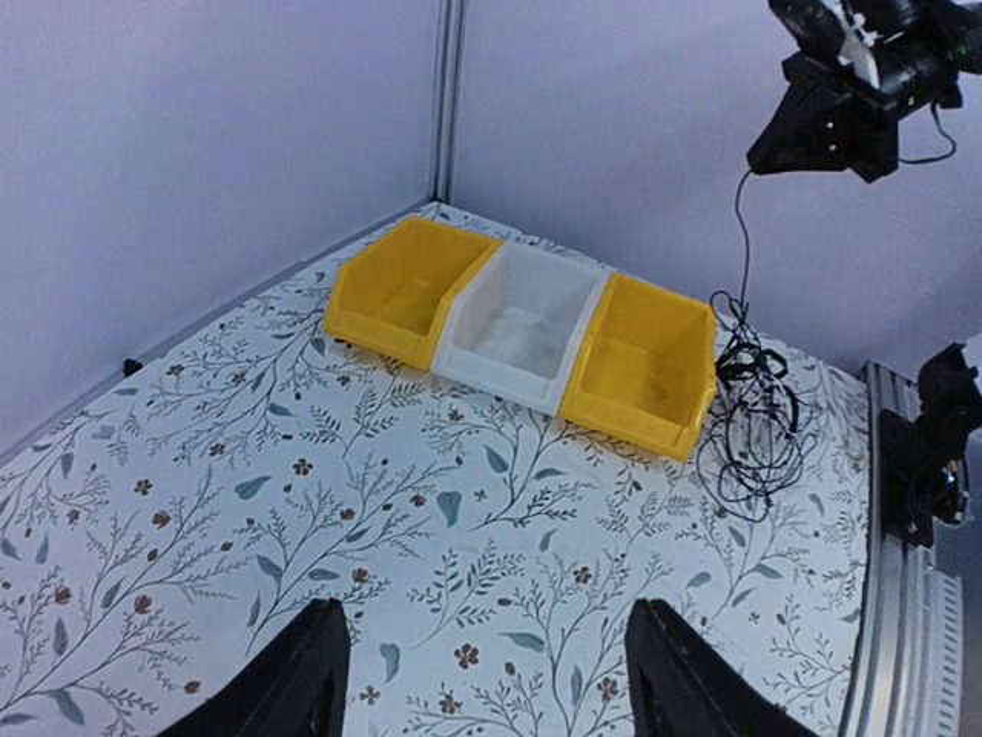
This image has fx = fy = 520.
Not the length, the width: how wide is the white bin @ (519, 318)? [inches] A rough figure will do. approximately 5 in
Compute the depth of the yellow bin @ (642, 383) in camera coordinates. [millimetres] approximately 524 mm
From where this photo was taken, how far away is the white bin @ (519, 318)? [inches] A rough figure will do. approximately 23 in
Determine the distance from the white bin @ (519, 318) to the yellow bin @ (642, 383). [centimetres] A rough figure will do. approximately 16 cm
